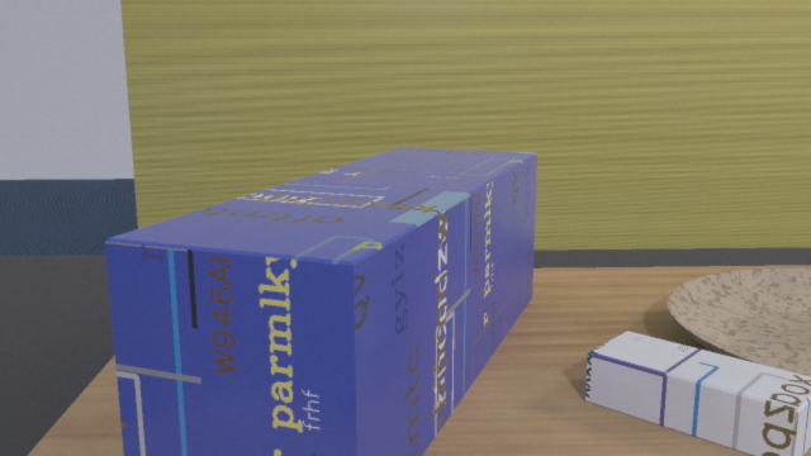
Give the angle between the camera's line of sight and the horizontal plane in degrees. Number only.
13
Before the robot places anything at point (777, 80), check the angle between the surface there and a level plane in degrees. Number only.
90
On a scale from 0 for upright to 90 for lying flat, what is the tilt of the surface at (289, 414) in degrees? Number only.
0
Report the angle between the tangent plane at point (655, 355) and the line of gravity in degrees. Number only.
90
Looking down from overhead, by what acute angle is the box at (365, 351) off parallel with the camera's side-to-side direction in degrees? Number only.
70
